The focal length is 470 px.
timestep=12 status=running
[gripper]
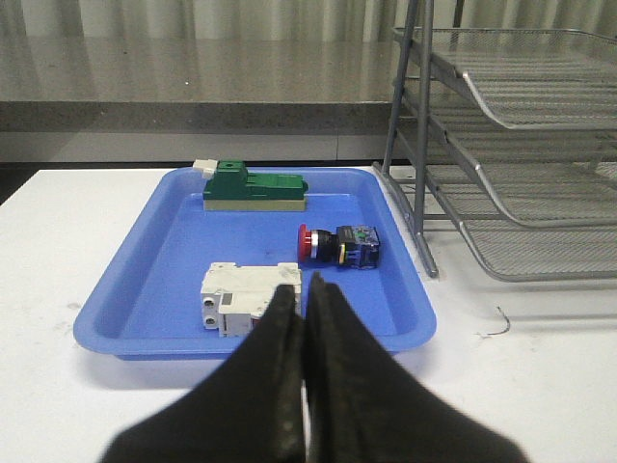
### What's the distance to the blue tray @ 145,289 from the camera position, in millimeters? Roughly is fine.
415

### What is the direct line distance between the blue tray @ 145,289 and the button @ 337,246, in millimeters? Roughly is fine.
177

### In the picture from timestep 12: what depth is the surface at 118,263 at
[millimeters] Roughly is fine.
405

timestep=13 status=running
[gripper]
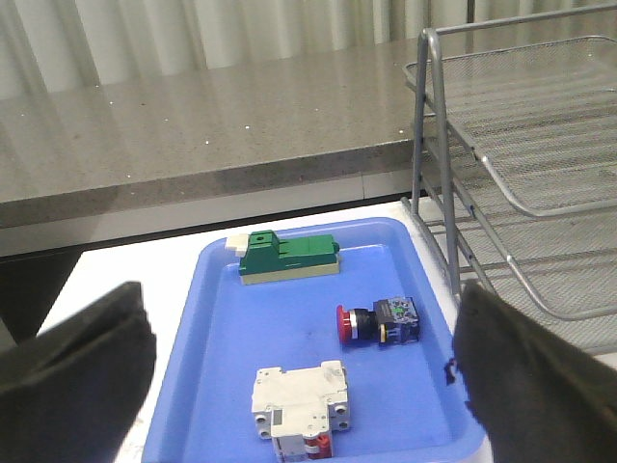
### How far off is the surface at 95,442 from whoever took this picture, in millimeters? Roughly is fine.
83

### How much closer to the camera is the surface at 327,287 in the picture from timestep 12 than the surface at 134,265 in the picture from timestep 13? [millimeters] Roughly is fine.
527

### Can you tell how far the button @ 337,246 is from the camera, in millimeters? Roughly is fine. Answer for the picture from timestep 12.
448

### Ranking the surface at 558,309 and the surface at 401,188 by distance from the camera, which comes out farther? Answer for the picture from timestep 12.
surface at 401,188

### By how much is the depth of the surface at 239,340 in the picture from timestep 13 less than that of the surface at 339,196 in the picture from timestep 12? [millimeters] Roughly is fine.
105

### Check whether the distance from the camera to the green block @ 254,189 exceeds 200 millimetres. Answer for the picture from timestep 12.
Yes

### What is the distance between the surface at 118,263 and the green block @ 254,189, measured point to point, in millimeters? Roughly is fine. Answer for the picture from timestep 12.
187

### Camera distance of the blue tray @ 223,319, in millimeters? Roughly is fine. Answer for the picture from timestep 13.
522

